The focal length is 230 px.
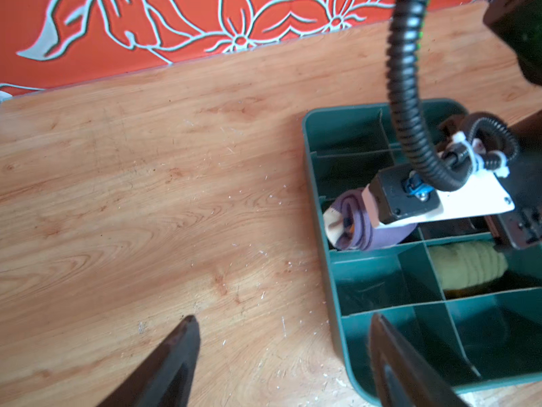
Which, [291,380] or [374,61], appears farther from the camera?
[374,61]

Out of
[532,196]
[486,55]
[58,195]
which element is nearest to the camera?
[532,196]

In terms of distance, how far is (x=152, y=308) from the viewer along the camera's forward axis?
301 millimetres

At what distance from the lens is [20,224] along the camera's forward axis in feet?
1.151

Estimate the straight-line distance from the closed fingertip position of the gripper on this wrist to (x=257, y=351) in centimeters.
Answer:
21.8

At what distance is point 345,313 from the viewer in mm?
288

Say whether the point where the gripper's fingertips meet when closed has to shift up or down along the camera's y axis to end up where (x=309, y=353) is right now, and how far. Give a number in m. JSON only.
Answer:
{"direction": "down", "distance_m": 0.119}

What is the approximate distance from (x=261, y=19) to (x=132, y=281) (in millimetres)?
515

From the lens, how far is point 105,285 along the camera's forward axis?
314 millimetres

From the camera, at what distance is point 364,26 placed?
0.515 m

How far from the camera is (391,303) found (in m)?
0.291

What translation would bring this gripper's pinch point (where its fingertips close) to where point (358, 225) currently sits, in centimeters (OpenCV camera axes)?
(8.2, -2.8, 12.3)

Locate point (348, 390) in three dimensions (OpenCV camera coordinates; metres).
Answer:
(0.088, 0.197, 0.260)

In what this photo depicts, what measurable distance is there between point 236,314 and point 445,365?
23.4cm

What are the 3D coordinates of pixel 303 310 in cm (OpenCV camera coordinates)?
(4.2, 12.7, 29.3)

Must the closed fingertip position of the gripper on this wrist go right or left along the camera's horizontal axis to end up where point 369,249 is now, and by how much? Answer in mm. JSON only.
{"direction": "right", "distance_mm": 95}

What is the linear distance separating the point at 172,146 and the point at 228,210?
15.3cm

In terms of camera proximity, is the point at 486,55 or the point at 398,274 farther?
the point at 486,55

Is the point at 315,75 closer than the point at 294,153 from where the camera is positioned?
No

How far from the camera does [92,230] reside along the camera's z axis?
0.343 meters

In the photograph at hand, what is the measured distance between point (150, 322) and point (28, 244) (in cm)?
21.4

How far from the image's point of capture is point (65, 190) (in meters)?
0.370

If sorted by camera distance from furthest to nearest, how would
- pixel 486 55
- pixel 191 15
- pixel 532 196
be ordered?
pixel 486 55 → pixel 191 15 → pixel 532 196

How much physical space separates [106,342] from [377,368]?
1.077 feet

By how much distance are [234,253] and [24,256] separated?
290mm

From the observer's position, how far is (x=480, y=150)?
0.161 meters

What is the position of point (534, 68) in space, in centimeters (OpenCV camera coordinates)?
(13.9, -6.6, 11.1)
